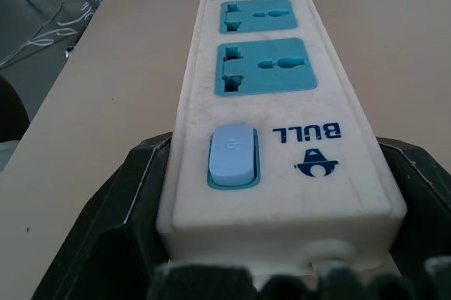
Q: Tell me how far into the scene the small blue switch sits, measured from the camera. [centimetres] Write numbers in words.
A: seven centimetres
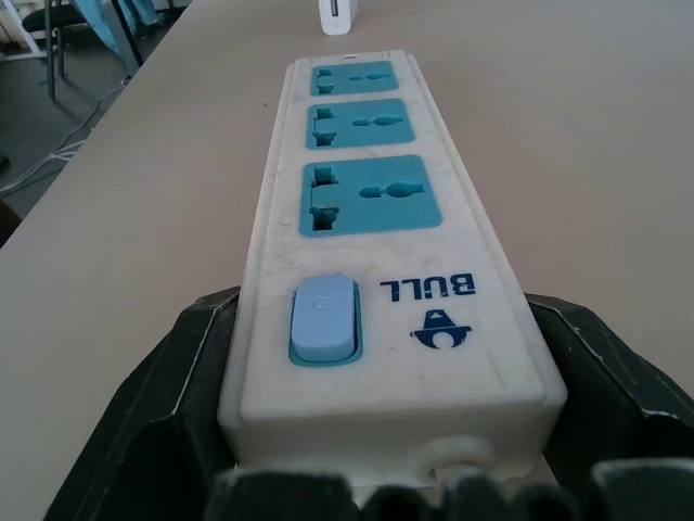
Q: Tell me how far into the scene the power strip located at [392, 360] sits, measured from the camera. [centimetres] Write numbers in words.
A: seven centimetres
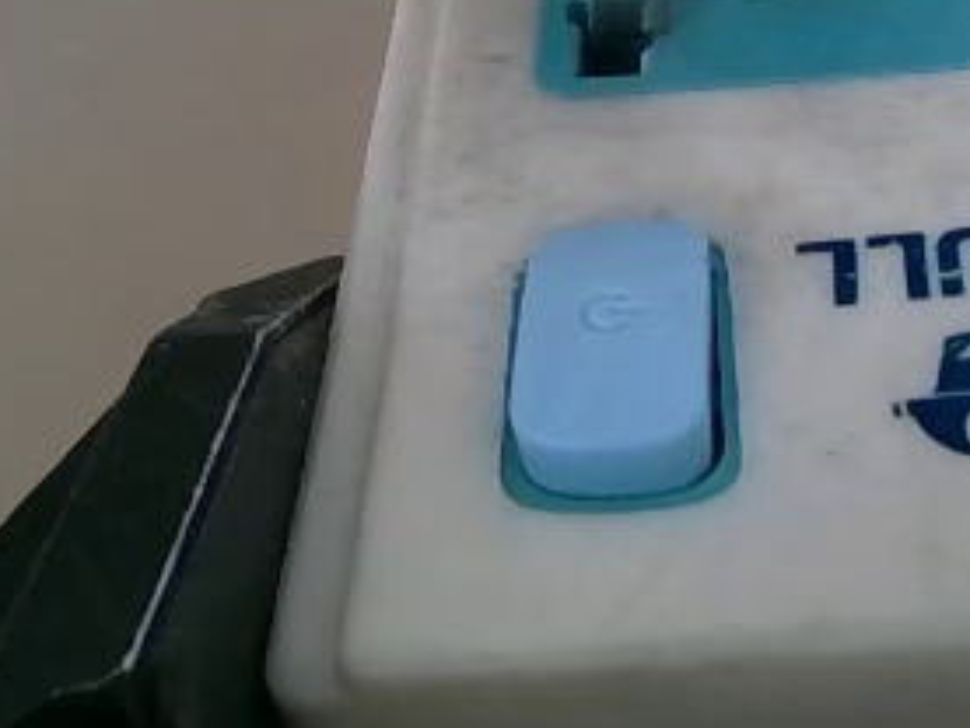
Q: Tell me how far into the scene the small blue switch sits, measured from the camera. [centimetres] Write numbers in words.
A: seven centimetres
